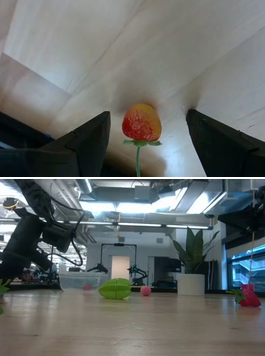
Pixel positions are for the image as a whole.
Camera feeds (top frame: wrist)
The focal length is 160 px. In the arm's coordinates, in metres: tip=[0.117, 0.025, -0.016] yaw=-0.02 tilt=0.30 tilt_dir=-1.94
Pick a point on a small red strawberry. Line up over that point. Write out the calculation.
Small red strawberry: pixel (141, 123)
Where the gripper would land: (145, 117)
Gap right in the image ≈ -0.003 m
Gap up in the image ≈ 0.009 m (as if seen from straight overhead; perspective puts the point's pixel below the landing spot)
Image right, in the arm's axes = (cos(yaw), sin(yaw)) = (cos(-0.02), sin(-0.02)) = (1.000, -0.020)
Image up, in the arm's axes = (-sin(yaw), cos(yaw)) = (0.020, 1.000)
Move = gap right · image right + gap up · image up = -0.003 · (1.000, -0.020) + 0.009 · (0.020, 1.000) = (-0.003, 0.009) m
New position = tip + move = (0.117, 0.025) + (-0.003, 0.009) = (0.114, 0.034) m
Length of the move = √((-0.003)² + 0.009²) = 0.009 m
Lined up before moving (within 0.02 m)? 0.009 < 0.02, so yes
